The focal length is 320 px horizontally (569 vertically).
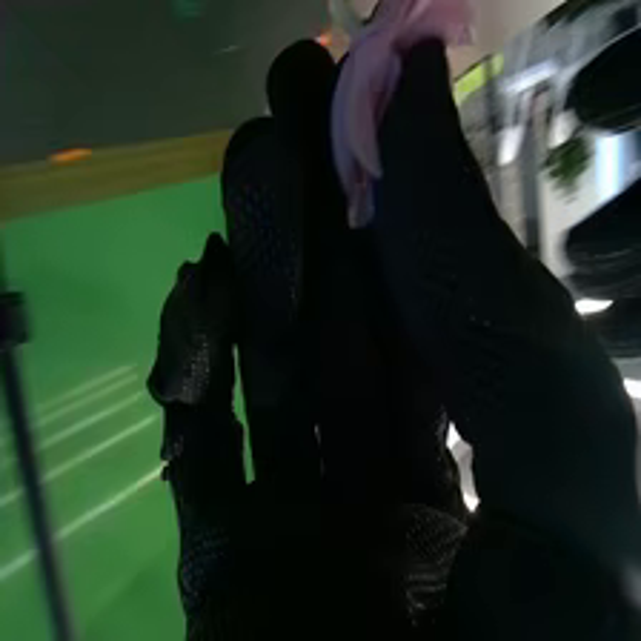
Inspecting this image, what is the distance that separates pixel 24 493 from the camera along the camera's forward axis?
33.9cm

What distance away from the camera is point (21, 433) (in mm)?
337

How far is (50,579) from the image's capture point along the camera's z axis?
353mm

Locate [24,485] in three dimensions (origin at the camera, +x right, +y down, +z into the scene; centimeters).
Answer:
(-31.6, 9.9, 33.9)

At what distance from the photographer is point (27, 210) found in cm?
33.0

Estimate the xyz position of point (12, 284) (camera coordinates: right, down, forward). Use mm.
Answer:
(-324, -20, 335)

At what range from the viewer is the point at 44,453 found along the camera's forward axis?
0.350 meters

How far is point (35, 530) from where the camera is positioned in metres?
0.345

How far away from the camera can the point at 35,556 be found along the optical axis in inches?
13.59

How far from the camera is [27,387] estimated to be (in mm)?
340

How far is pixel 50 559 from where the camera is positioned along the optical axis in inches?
13.88
